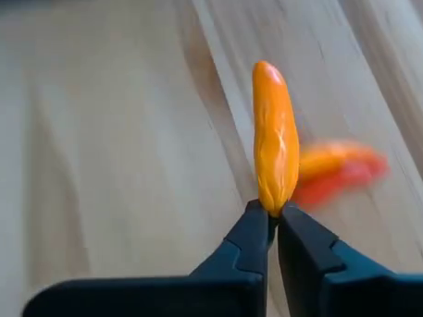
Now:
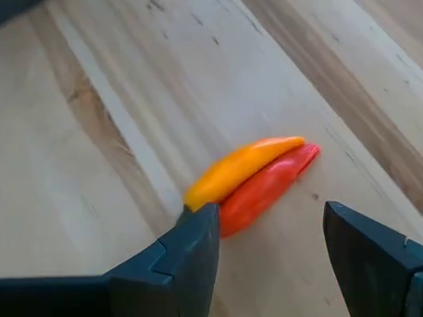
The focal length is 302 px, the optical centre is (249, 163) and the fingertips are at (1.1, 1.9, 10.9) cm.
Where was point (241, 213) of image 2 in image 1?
[317, 196]
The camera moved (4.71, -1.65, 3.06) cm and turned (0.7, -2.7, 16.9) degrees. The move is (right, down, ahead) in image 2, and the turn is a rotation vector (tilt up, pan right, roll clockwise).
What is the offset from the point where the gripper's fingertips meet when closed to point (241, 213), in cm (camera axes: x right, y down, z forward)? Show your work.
Same point in image 1: (317, 196)
Lens distortion: small
With the camera's turn undone = (317, 196) rotated by (-0.7, 2.7, -16.9) degrees = (339, 177)
Shift in x = 339 − 241 = 98 px
Pixels from centre = 339 − 249 = 90 px
Depth = (focal length × move right − pixels from centre × move ahead) ÷ shift = (302 × 4.71 − 90 × 3.06) ÷ 98 = (1422.42 − 275.4) ÷ 98 = 1147.02 ÷ 98 = 11.7 cm
Right of the camera = (x − centre x) × depth ÷ focal length = (241 − 249) × 11.7 ÷ 302 = -0.3 cm
Down from the camera = (y − centre y) × depth ÷ focal length = (213 − 163) × 11.7 ÷ 302 = 1.9 cm
From the fingertips = (right, down, depth) − fingertips = (-0.3, 1.9, 11.7) − (1.1, 1.9, 10.9) = (-1.4, 0.0, 0.8) cm
Would the fingertips close on that exact spot? maybe
